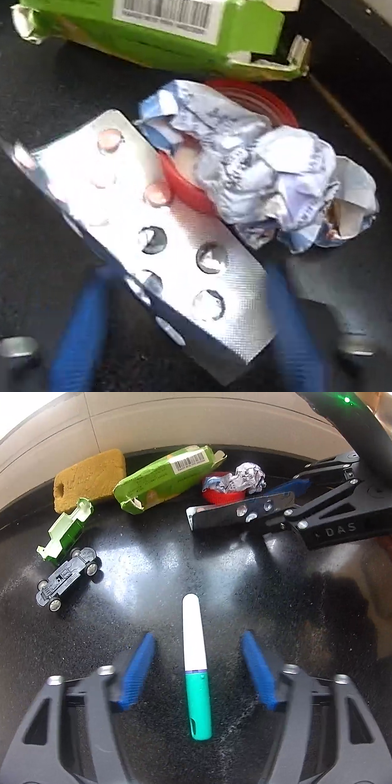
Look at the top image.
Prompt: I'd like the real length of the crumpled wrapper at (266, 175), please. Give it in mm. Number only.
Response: 81

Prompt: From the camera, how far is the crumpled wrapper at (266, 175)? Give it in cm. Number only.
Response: 10.1

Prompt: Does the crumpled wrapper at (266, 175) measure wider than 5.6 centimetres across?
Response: No.

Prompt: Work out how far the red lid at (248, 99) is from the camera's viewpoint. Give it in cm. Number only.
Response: 13.6

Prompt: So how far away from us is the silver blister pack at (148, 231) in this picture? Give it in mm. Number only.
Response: 134

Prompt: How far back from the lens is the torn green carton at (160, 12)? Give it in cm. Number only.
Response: 12.1

